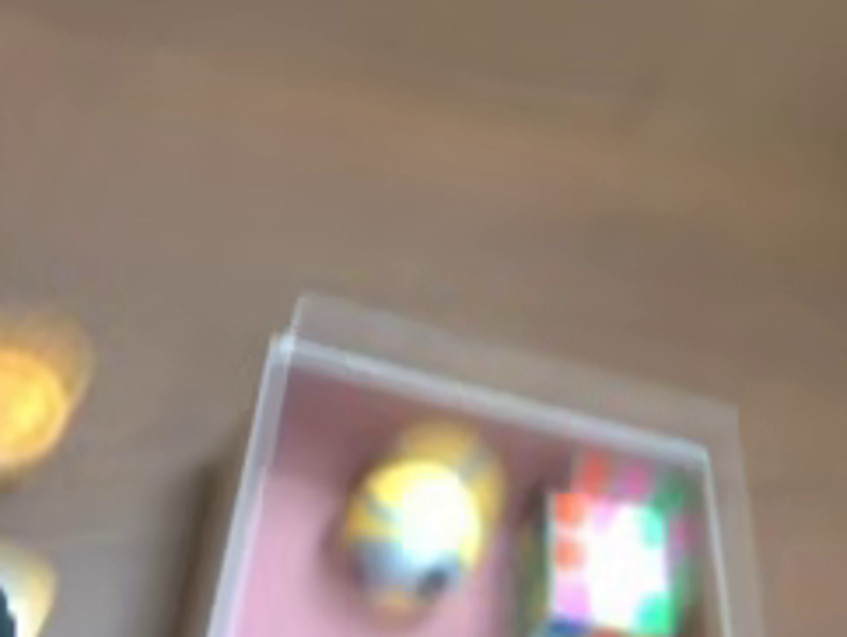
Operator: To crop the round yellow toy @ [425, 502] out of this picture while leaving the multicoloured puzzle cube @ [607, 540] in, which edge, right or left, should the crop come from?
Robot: Left.
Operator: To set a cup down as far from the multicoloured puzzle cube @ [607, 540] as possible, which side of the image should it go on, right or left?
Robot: Left.
